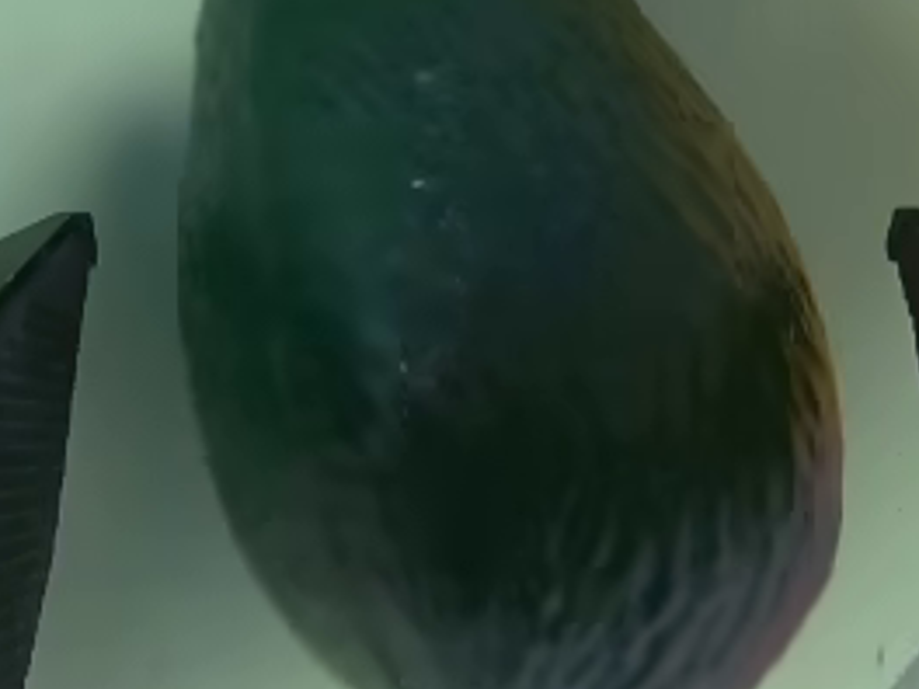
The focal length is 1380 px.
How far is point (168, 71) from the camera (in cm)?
15.0
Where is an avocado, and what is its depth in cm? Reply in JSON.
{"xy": [506, 335], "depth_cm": 10.8}
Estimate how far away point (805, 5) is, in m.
0.172
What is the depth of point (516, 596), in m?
0.109
